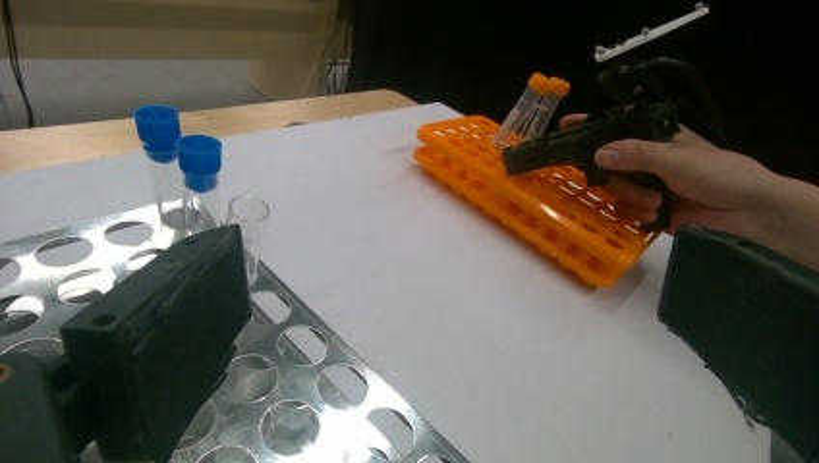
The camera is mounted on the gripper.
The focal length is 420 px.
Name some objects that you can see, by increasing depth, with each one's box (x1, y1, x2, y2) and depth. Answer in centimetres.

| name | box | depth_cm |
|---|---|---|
| metal test tube rack | [0, 206, 467, 463] | 14.8 |
| test tube with blue cap | [176, 135, 224, 235] | 15.8 |
| clear open test tube | [226, 195, 270, 284] | 15.9 |
| test tube with blue cap | [133, 104, 182, 228] | 16.4 |
| orange plastic test tube rack | [413, 116, 659, 287] | 36.0 |
| clear open test tube | [493, 71, 549, 149] | 39.7 |

